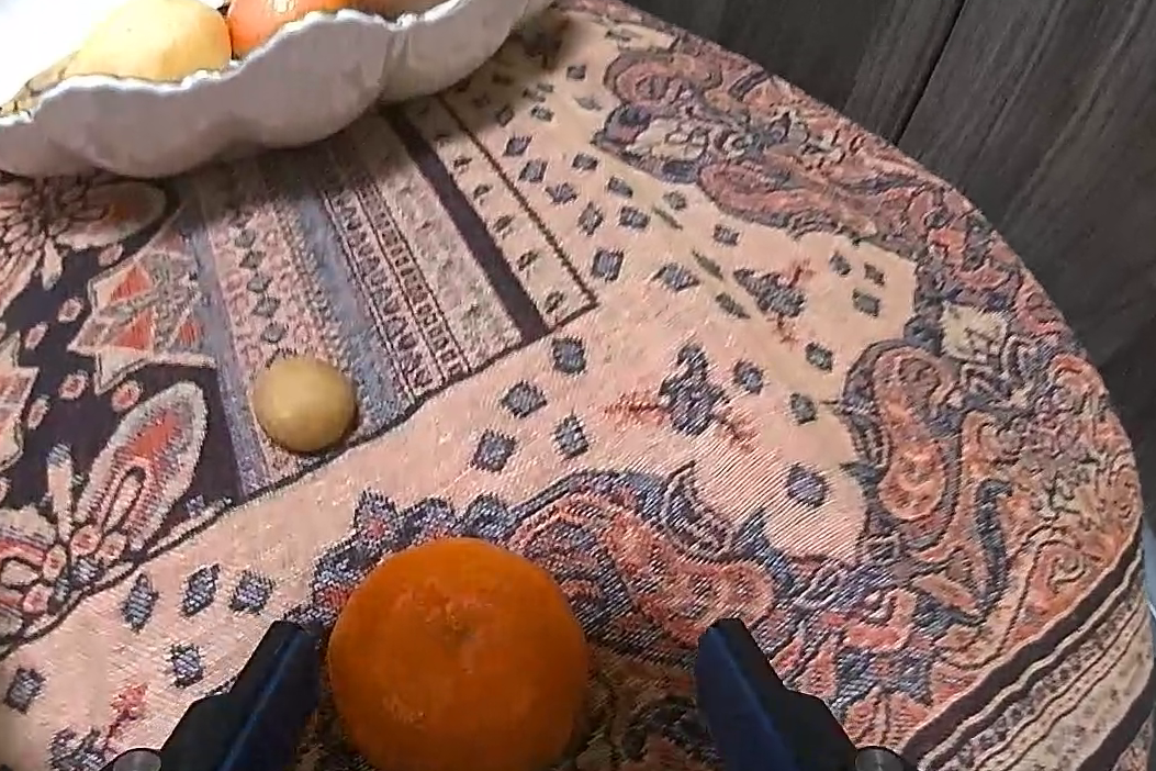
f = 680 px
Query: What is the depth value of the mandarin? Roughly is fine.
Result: Looks like 10 cm.
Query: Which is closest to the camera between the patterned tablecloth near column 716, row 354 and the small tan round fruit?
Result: The small tan round fruit, I think.
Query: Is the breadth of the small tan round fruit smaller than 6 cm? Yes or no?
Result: Yes
